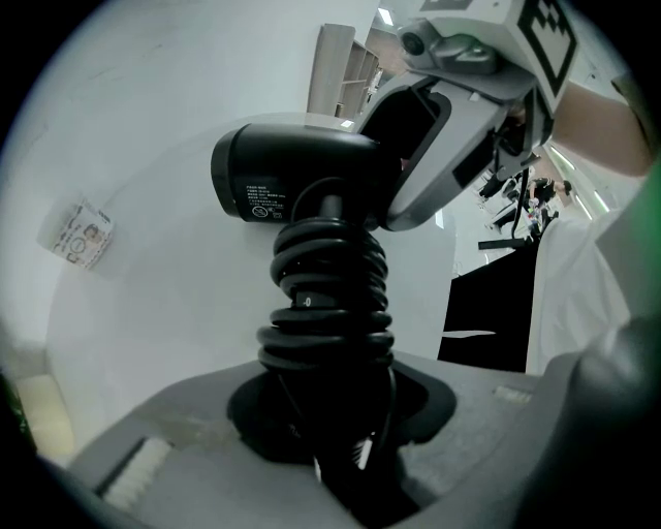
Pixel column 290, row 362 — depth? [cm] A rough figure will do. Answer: 6 cm
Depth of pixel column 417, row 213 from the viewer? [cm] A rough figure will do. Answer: 8 cm
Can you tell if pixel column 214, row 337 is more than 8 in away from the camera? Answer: No
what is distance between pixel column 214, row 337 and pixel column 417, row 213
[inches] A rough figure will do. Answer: 7 in
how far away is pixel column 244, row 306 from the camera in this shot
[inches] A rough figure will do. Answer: 5 in
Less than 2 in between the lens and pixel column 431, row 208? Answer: No
